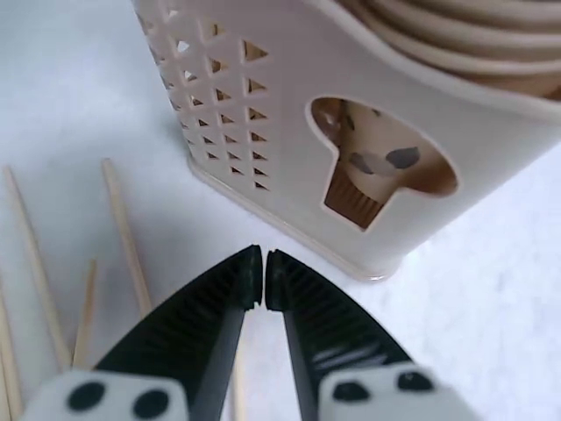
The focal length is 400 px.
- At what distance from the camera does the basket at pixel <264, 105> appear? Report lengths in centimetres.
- 13.9 cm.
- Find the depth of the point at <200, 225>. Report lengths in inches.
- 9.2 in.
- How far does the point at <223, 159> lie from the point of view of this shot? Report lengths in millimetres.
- 205 mm.
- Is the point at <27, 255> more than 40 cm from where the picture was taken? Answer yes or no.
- No.
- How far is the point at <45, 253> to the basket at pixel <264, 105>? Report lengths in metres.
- 0.166 m.
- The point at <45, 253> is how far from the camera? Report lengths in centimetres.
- 22.7 cm.
